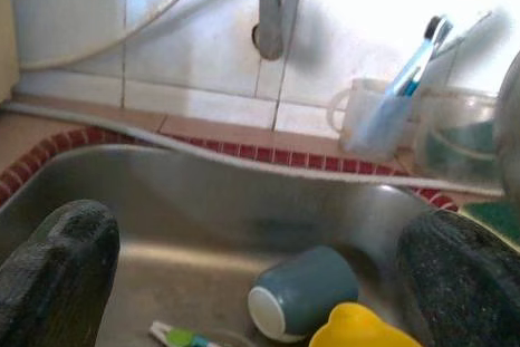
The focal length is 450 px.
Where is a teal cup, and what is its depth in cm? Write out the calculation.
Position in the image: (292, 298)
Opposite edges: (256, 324), (347, 263)
Size in the image = √((347 − 256)² + (324 − 263)²) = 110 px
Physical size ≈ 11.5 cm
Distance = focal length × physical size / size in the image = 450 × 11.5 / 110 = 47.0 cm
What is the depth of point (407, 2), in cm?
49.8
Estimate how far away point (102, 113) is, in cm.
53.7
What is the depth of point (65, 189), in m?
0.46
